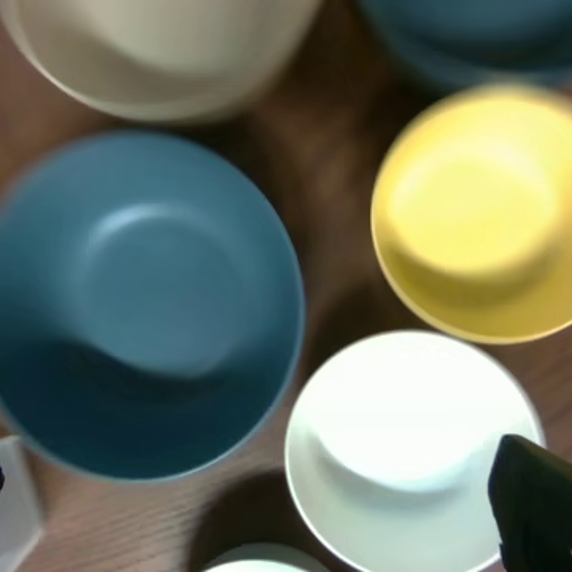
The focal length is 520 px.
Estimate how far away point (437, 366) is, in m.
0.27
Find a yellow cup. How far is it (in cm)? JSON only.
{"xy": [507, 193], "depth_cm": 28.2}
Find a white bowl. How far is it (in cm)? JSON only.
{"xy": [409, 405], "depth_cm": 28.7}
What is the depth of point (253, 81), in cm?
27.0
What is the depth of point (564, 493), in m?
0.07
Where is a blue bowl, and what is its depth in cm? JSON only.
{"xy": [137, 299], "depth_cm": 31.3}
